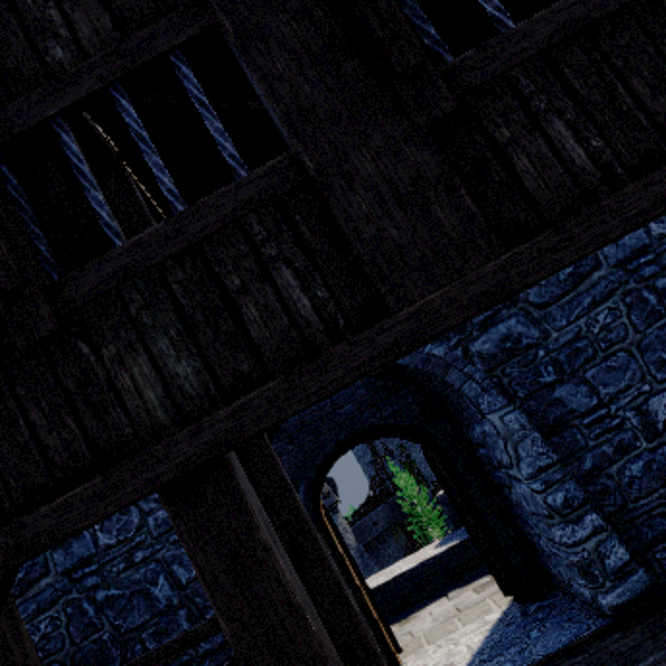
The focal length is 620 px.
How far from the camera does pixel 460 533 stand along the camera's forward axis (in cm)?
1130

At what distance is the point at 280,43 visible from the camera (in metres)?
2.91

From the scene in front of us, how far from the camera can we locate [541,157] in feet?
9.27

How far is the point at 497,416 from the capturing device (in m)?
6.66

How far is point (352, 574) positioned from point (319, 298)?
6.12 m

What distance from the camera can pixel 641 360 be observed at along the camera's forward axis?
6915 millimetres

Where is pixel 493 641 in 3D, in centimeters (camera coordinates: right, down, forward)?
(185, 366, 730)

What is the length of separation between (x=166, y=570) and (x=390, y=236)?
5.34 m

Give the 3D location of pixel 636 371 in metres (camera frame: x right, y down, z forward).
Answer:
(3.19, 0.44, 6.89)

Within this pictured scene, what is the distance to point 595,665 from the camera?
5.82 m

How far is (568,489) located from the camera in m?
6.43

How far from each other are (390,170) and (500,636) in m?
6.52

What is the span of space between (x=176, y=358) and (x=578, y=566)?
534 cm

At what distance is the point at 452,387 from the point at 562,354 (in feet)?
4.07

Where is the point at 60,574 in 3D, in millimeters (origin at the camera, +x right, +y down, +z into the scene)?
(-3077, 2729, 6587)

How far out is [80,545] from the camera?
664cm

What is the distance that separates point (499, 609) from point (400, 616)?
2.43 m

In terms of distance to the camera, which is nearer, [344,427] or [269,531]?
[269,531]

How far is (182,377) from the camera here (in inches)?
105
